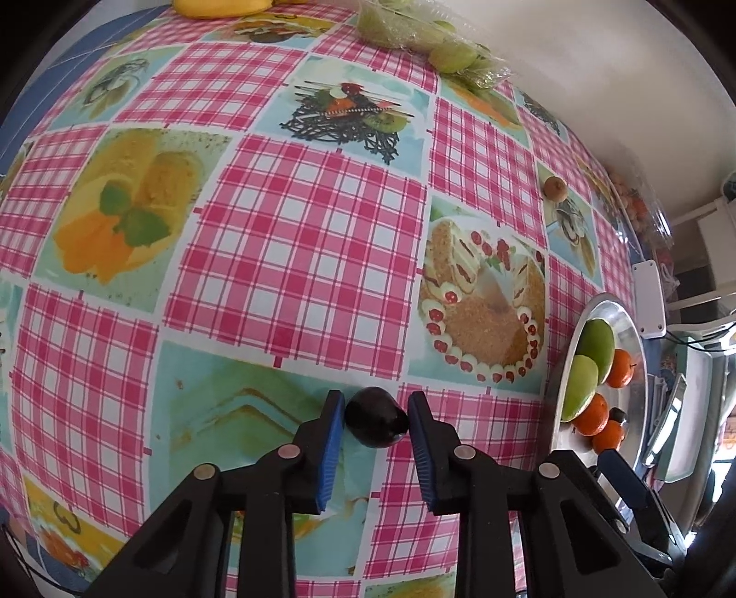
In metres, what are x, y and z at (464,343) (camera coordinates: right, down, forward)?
(0.054, 0.012, 0.159)

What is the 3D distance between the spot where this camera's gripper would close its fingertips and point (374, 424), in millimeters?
19

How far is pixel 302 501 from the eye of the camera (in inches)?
2.55

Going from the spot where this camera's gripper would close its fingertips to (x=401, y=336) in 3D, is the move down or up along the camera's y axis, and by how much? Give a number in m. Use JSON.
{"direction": "up", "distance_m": 0.028}

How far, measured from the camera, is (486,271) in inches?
6.85

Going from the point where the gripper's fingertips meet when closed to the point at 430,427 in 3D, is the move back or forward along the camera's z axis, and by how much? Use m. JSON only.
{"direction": "back", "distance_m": 0.036}

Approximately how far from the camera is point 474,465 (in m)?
0.07

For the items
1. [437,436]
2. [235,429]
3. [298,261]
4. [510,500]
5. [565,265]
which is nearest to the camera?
[510,500]

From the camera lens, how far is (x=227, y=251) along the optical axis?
122mm

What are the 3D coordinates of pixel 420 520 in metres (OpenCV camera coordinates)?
(0.027, 0.113, 0.132)

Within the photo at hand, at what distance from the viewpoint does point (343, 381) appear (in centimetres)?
13.3

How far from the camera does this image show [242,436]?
0.11m

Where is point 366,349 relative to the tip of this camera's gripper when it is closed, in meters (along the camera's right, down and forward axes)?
(-0.003, -0.022, 0.009)

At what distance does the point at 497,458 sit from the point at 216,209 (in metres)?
0.22

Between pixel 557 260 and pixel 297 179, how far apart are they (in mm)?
220

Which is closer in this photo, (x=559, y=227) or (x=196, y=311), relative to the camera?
(x=196, y=311)

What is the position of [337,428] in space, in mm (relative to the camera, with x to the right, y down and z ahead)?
(-13, 39, 101)

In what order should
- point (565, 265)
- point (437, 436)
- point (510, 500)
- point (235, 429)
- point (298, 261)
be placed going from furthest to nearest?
point (565, 265)
point (298, 261)
point (235, 429)
point (437, 436)
point (510, 500)

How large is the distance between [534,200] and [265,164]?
22.7 centimetres

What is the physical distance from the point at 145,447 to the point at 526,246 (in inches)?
10.99

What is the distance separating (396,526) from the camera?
0.417 ft

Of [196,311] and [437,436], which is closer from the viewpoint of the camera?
[437,436]

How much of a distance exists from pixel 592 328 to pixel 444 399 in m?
0.15

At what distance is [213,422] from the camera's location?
10.8 centimetres

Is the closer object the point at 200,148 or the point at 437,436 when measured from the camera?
the point at 437,436

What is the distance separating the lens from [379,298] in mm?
146

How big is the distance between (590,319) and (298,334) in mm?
230
